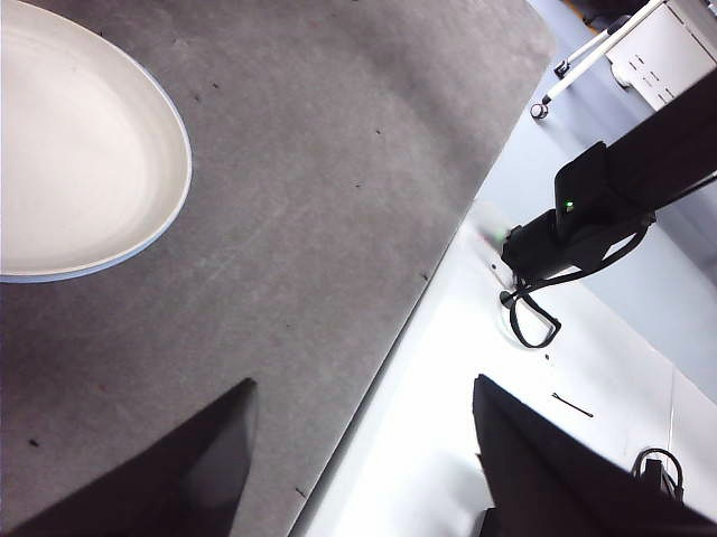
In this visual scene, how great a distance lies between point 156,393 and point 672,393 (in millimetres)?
581

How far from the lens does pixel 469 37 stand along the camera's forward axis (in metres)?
0.69

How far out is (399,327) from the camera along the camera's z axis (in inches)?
17.06

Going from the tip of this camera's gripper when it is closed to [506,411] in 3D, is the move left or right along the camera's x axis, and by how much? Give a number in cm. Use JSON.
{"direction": "right", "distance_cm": 2.6}

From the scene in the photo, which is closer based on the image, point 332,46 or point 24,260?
point 24,260

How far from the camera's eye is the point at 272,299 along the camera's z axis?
381mm

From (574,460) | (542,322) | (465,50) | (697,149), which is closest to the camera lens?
(574,460)

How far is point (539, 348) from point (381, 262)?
193 mm

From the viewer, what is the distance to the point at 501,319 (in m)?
0.50

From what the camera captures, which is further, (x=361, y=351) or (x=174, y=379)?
(x=361, y=351)

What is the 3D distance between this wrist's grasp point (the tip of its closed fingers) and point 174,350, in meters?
0.24

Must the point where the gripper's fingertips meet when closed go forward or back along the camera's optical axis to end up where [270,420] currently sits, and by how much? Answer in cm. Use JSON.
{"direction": "forward", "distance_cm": 22.2}

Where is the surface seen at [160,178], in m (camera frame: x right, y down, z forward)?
(-0.142, -0.063, 0.352)

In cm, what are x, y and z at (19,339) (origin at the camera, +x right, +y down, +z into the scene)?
(-19.5, 4.0, 28.7)

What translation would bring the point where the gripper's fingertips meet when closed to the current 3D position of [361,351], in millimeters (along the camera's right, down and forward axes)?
(-5, 36, 281)

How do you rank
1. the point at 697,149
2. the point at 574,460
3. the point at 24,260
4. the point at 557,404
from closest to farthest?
the point at 574,460 < the point at 24,260 < the point at 697,149 < the point at 557,404

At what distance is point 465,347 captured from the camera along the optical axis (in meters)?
0.46

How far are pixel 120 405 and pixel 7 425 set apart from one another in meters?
0.06

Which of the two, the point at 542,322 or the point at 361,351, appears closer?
the point at 361,351

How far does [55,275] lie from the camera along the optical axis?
0.28 m

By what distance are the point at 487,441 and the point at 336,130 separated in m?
0.42

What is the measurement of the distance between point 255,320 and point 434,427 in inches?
6.63

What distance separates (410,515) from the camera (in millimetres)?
371

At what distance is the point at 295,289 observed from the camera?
0.40m

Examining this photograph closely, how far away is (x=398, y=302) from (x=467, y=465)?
0.14 metres

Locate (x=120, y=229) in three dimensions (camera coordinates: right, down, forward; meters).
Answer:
(-0.161, -0.026, 0.333)

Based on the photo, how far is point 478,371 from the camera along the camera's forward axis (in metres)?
0.46
